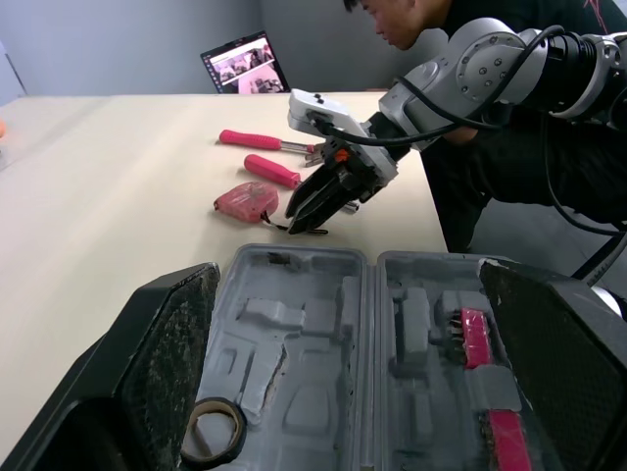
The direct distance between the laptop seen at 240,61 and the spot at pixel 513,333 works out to 112 centimetres.
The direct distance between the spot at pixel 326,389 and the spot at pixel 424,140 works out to 20 centimetres.
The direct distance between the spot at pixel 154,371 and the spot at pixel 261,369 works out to 20 centimetres.
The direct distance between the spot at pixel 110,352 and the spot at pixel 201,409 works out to 20 centimetres.
